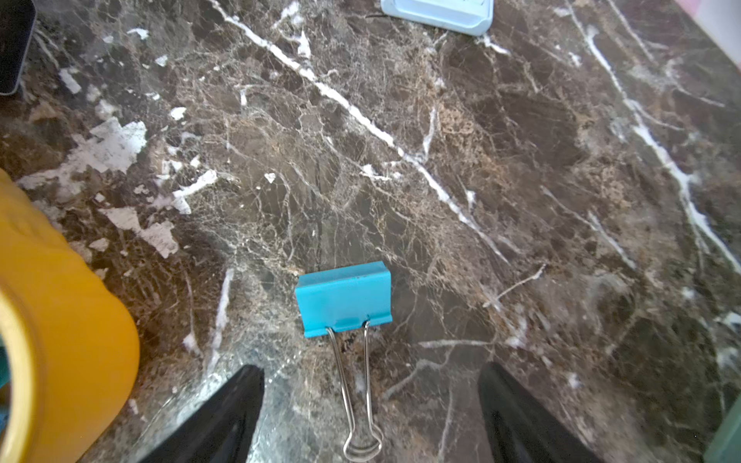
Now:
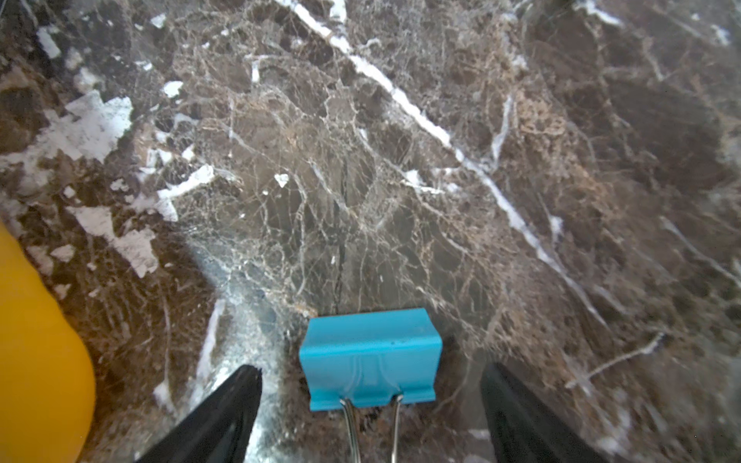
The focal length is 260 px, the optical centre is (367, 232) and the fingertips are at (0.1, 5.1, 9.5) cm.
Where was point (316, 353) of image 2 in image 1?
[306, 290]
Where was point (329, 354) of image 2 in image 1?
[315, 290]
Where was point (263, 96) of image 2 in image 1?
[250, 116]
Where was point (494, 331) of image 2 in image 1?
[432, 273]
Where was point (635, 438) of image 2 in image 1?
[530, 335]
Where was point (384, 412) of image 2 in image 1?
[358, 336]
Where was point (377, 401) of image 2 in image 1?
[352, 326]
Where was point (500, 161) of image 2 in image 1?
[429, 154]
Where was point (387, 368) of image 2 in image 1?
[357, 301]
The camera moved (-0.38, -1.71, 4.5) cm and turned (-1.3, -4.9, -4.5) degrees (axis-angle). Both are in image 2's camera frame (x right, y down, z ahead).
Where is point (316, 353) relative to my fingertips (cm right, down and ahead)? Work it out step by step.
In image 1: (306, 290)
Lens distortion: small
Without the rotation = (306, 290) rotated by (1.3, 4.9, 4.5) degrees = (325, 279)
Parallax in y = 279 − 353 = -74 px
Pixels from centre = 279 − 232 = 47 px
Depth = (focal length × move down − pixels from centre × move ahead) / parallax = (260 × (-1.71) − 47 × 4.5) / (-74) = (-444.6 − 211.5) / (-74) = -656.1 / (-74) = 8.9 cm
Right of the camera ≈ -1.7 cm
Down from the camera ≈ 3.9 cm
Offset = (right, down, depth) − fingertips = (-1.7, 3.9, 8.9) − (0.1, 5.1, 9.5) = (-1.8, -1.2, -0.6) cm
Between the fingers? maybe
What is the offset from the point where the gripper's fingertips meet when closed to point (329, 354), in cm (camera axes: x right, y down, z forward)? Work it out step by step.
In image 1: (315, 290)
Lens distortion: small
Without the rotation = (315, 290) rotated by (1.3, 4.9, 4.5) degrees = (334, 280)
Parallax in y = 280 − 354 = -74 px
Pixels from centre = 280 − 232 = 48 px
Depth = (focal length × move down − pixels from centre × move ahead) / parallax = (260 × (-1.71) − 48 × 4.5) / (-74) = (-444.6 − 216) / (-74) = -660.6 / (-74) = 8.9 cm
Right of the camera ≈ -1.3 cm
Down from the camera ≈ 3.9 cm
Offset = (right, down, depth) − fingertips = (-1.3, 3.9, 8.9) − (0.1, 5.1, 9.5) = (-1.4, -1.2, -0.6) cm
Between the fingers? maybe
